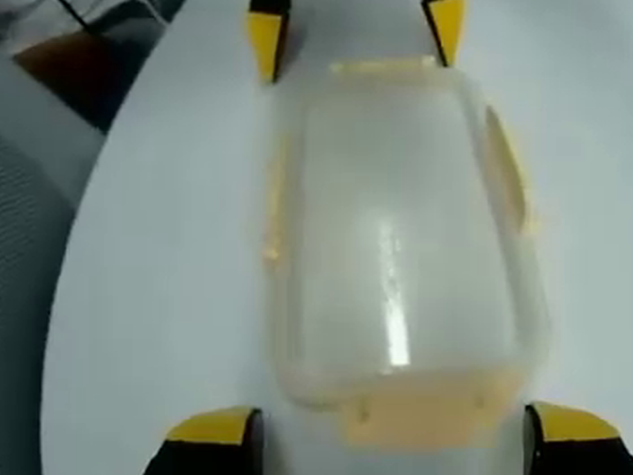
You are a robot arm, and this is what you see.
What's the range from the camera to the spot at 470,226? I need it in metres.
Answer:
About 0.163 m
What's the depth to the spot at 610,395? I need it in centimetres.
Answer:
About 11.3 cm
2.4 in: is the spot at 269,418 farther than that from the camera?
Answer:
Yes
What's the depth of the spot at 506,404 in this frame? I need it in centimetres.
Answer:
About 12.4 cm
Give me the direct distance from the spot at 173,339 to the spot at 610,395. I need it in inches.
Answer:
About 7.6 in
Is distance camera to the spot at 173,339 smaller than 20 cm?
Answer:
Yes
